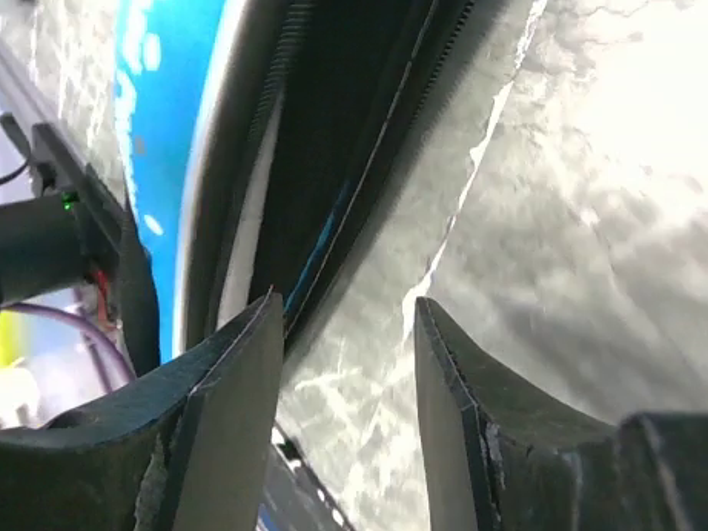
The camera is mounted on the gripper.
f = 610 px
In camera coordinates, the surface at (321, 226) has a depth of 199 mm.
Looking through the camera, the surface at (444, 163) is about 162 mm away.
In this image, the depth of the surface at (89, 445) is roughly 57 mm.
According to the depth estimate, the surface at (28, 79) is 465 mm from the camera.
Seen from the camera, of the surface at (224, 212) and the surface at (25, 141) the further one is the surface at (25, 141).
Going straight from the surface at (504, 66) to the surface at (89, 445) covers 120 mm.
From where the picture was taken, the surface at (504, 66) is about 140 mm away.
